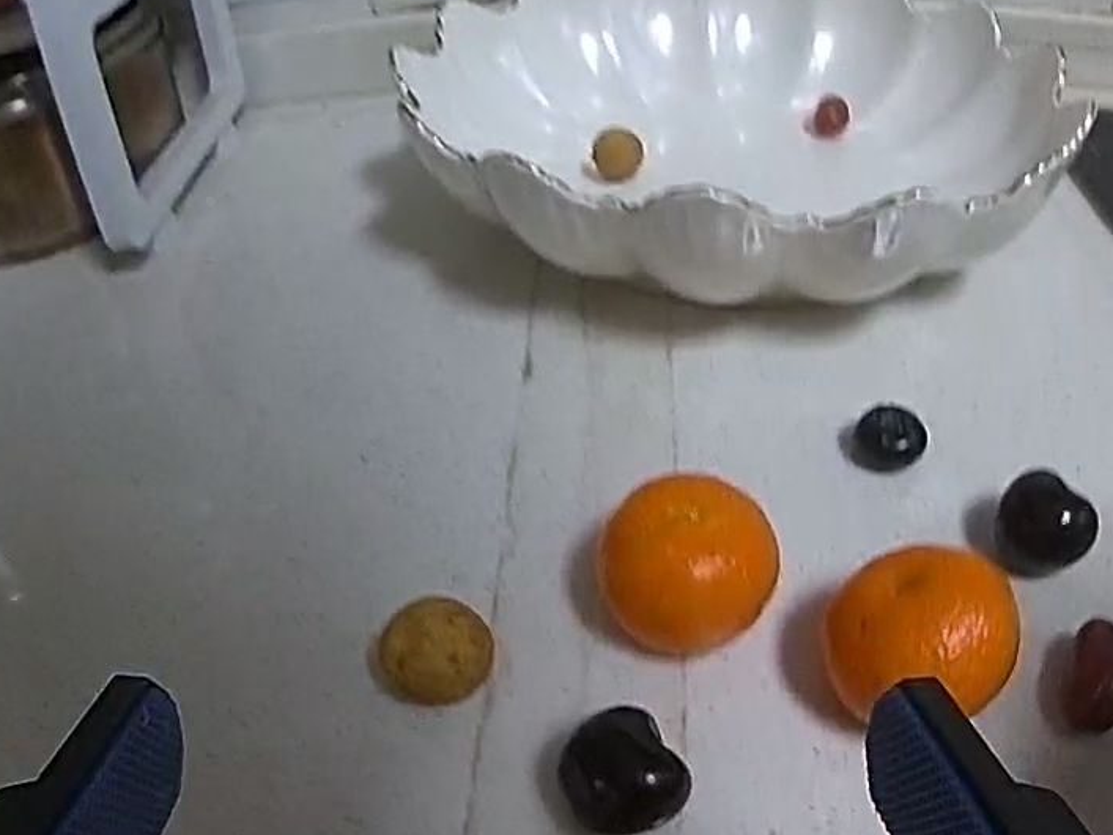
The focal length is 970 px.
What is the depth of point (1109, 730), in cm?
20.0
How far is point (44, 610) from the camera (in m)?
0.266
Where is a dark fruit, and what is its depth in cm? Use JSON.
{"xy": [625, 779], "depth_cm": 19.0}
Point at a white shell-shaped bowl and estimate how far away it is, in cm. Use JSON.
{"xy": [739, 208], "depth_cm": 26.4}
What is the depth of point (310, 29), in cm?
52.0
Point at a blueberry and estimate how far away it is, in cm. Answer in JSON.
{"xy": [1046, 530], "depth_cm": 22.9}
